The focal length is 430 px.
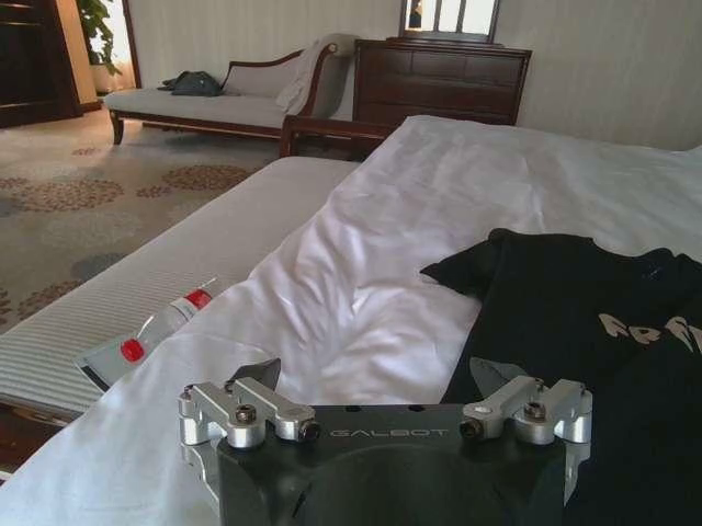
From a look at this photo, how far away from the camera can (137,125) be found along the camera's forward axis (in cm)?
399.8

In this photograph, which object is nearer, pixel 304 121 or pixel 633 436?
pixel 633 436

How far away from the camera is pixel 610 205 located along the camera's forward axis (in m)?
0.886

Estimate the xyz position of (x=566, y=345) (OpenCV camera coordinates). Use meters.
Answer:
(0.226, 0.082, 0.454)

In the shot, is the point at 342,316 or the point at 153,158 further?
the point at 153,158

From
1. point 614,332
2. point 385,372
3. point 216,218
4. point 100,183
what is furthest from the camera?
point 100,183

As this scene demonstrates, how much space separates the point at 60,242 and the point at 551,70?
3.274m

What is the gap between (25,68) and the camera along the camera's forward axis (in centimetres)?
373.2

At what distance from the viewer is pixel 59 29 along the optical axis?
3.832 m

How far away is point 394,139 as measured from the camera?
4.492 ft

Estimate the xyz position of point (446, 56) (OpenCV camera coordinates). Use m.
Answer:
(0.623, -1.404, 2.845)

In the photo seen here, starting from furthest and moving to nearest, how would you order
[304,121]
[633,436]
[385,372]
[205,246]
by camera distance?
[304,121], [205,246], [385,372], [633,436]

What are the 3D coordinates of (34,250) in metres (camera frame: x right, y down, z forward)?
(-1.389, -0.078, 1.871)

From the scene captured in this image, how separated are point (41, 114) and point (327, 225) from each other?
4438 millimetres

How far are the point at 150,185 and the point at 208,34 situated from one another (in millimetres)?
1706

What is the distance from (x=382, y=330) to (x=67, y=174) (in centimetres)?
299.1

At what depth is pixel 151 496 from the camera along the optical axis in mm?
281

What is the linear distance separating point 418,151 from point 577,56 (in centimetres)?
258.5

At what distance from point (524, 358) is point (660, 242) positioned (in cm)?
48.8

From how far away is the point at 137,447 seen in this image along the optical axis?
31.0 cm

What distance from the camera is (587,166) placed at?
3.772ft

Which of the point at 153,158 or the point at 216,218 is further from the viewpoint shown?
the point at 153,158

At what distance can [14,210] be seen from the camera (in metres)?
2.209
